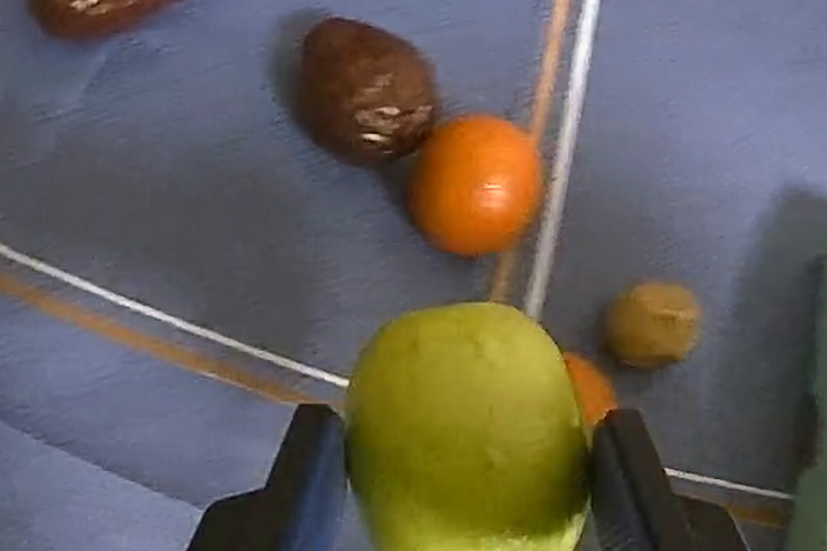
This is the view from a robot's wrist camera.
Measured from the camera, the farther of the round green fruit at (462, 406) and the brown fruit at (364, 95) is the brown fruit.
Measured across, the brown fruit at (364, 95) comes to 4 cm.
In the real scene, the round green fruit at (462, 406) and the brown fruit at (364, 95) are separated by 11 cm, point to point.
